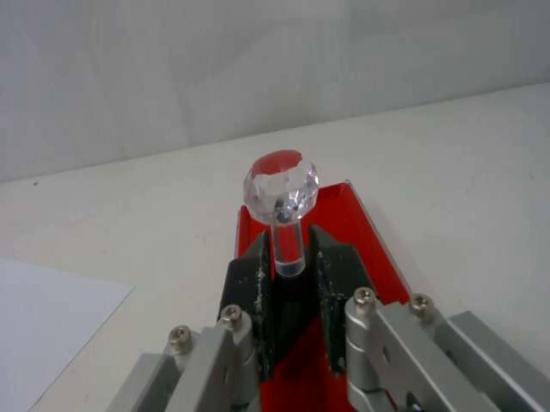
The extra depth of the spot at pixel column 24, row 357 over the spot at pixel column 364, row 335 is 4 inches.
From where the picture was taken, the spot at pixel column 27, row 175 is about 17 inches away.
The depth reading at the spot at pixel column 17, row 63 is 15 inches.
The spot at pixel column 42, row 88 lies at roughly 15 inches from the camera.
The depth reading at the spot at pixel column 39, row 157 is 17 inches.
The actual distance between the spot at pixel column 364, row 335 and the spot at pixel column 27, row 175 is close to 22 inches.
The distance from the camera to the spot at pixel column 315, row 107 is 15 inches.
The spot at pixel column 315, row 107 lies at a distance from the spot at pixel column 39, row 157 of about 17 inches.
